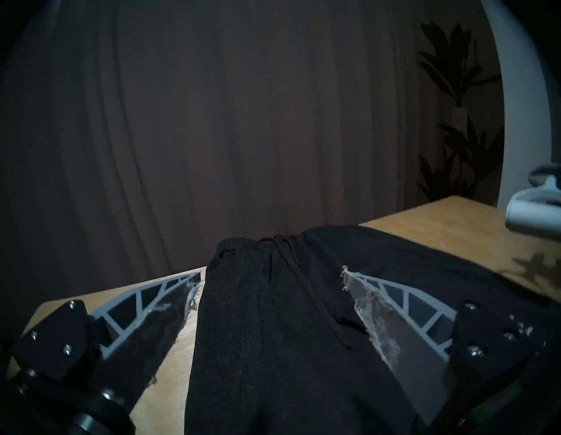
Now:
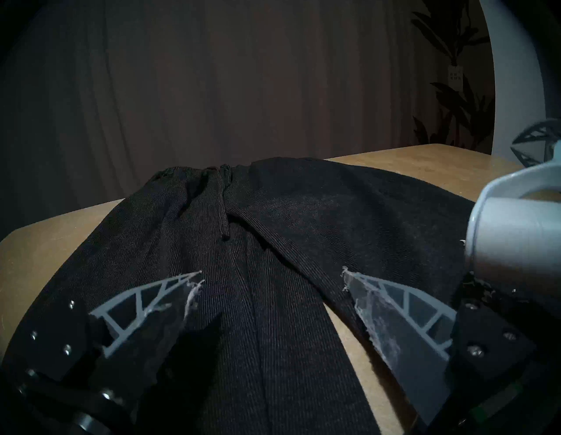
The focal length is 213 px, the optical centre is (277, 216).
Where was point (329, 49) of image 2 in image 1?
[342, 95]
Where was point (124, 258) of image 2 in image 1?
[259, 378]
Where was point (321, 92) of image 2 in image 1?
[334, 136]
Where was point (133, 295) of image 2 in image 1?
on the gripper
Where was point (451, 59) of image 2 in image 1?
[456, 101]
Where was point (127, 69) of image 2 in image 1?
[144, 111]
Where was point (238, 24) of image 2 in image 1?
[257, 68]
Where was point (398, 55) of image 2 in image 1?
[404, 97]
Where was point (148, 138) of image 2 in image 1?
[167, 182]
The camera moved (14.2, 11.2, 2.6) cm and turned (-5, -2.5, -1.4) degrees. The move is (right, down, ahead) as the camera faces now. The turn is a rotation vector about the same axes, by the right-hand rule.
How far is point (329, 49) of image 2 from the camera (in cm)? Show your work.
Same point in image 1: (342, 95)
Lens distortion: too large to triangulate
Estimated depth ≈ 93.7 cm
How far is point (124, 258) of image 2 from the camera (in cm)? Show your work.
Same point in image 1: (259, 378)
Lens distortion: too large to triangulate
Estimated depth ≈ 20.0 cm
